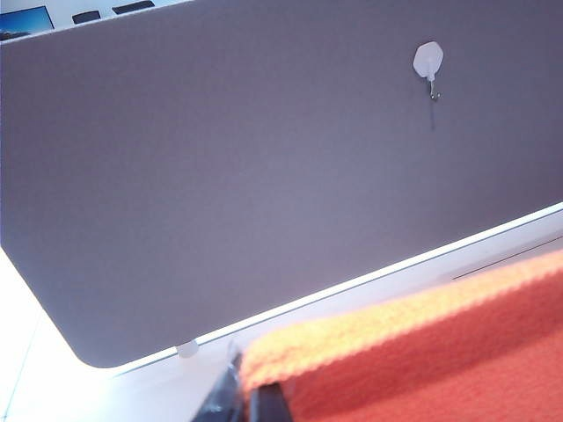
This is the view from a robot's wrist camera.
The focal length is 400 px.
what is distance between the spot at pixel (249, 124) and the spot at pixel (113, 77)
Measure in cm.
11.2 cm
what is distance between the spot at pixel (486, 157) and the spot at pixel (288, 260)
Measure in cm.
25.3 cm
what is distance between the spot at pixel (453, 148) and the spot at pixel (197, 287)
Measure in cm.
31.2 cm
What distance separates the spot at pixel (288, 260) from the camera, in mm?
436 mm
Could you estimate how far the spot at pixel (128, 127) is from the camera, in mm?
325 mm
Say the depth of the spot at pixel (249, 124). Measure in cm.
35.4 cm
